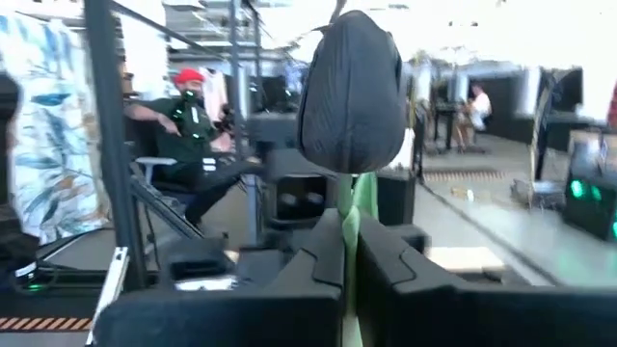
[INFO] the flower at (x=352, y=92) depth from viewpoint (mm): 82
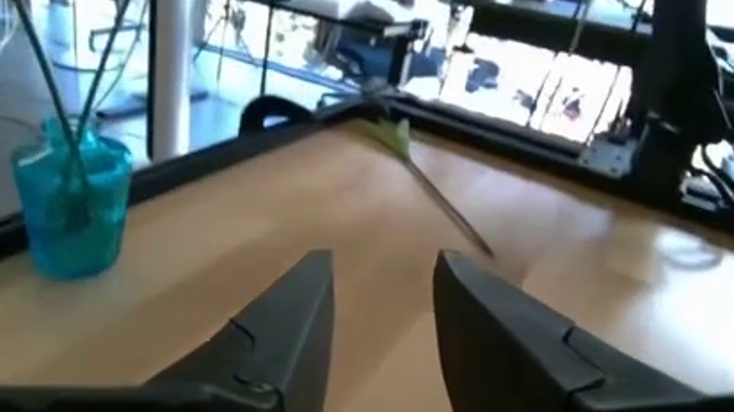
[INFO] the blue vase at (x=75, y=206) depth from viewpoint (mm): 338
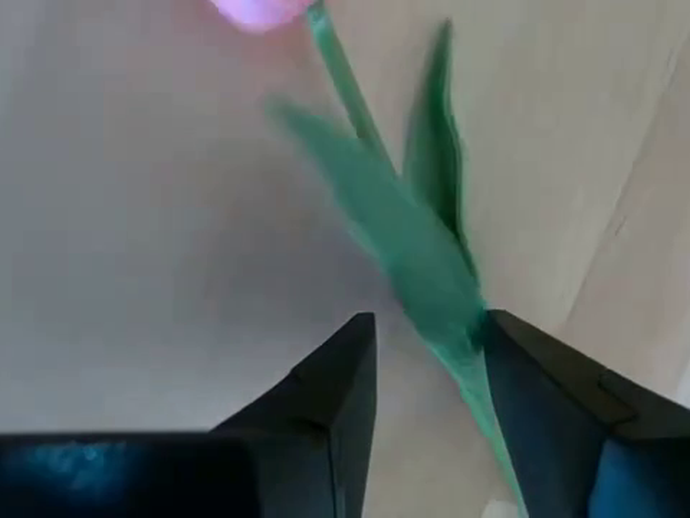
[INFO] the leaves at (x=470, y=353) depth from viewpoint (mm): 116
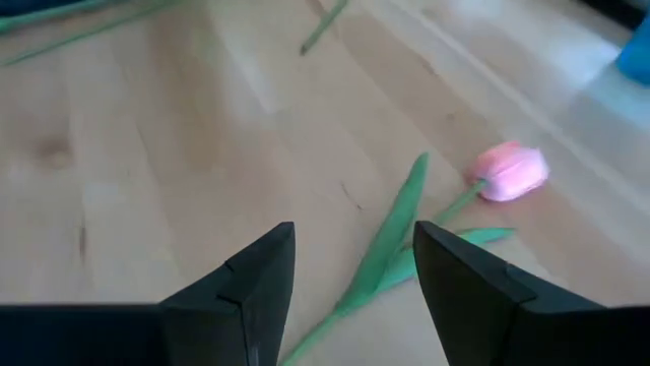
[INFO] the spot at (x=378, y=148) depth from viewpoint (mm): 242
